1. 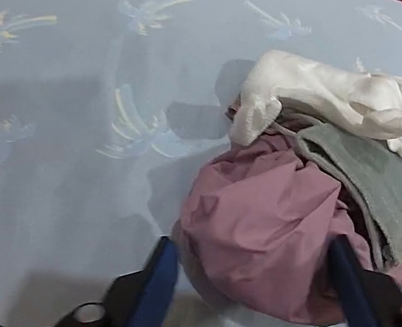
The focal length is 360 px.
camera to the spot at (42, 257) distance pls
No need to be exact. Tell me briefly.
It's about 14 centimeters away.
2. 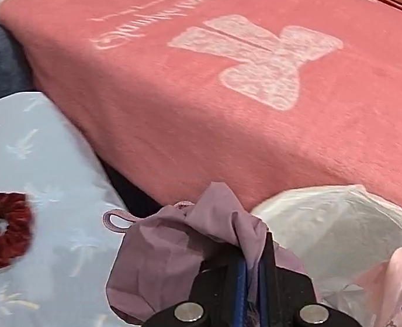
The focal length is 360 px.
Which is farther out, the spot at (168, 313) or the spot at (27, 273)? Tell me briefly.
the spot at (27, 273)
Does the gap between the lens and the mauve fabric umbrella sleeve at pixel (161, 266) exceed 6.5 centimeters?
Yes.
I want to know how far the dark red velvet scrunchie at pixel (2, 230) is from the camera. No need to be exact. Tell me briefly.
I'd say 31 centimeters.
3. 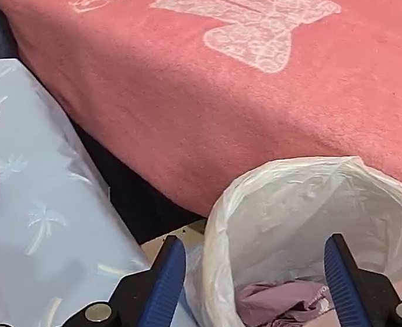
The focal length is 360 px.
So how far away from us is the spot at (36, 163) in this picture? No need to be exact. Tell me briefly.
33 centimeters, roughly.
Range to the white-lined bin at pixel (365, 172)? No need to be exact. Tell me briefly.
The camera is 33 centimeters from the white-lined bin at pixel (365, 172).
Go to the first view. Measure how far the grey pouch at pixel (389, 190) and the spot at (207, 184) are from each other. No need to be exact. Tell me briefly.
I'd say 7 centimeters.
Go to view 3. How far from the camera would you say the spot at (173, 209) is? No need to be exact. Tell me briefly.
The depth is 58 centimeters.
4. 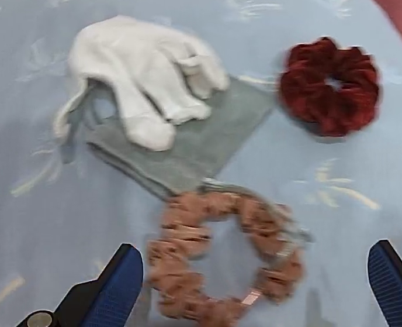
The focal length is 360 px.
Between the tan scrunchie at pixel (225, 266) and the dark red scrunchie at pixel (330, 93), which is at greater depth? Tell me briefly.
The farther one is the dark red scrunchie.
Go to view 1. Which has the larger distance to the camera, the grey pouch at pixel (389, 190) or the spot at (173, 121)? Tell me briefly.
the spot at (173, 121)
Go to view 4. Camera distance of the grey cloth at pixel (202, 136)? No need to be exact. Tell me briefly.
Roughly 21 centimeters.
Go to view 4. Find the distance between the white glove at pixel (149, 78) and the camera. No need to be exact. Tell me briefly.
Looks like 19 centimeters.
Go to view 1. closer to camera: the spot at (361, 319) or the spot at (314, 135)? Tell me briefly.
The closer one is the spot at (361, 319).
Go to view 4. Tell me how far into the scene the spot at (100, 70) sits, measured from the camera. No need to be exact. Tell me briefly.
About 20 centimeters.
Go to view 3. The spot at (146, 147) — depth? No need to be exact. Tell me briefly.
51 centimeters.
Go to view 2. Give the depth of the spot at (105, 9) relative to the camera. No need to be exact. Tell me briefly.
It's 59 centimeters away.
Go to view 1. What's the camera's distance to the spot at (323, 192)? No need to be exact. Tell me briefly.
Approximately 12 centimeters.
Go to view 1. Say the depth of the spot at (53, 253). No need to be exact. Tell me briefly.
It's roughly 14 centimeters from the lens.
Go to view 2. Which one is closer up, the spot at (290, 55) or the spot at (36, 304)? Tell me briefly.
The spot at (36, 304) is closest.
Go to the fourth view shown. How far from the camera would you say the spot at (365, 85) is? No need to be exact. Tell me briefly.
Around 21 centimeters.
